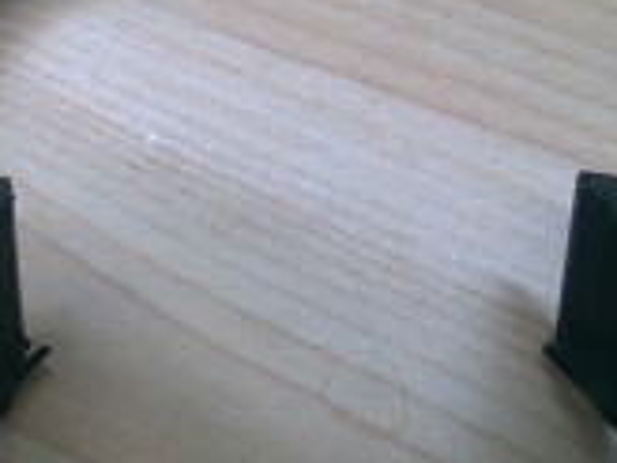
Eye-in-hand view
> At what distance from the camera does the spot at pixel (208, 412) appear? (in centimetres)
10.4 cm.
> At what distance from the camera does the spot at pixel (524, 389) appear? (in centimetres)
10.9 cm.
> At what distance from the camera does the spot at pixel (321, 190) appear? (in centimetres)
11.9 cm.
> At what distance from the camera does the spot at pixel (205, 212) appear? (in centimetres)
11.5 cm.
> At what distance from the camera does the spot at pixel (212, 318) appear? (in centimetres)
10.9 cm.
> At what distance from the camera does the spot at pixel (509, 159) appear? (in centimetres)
12.4 cm.
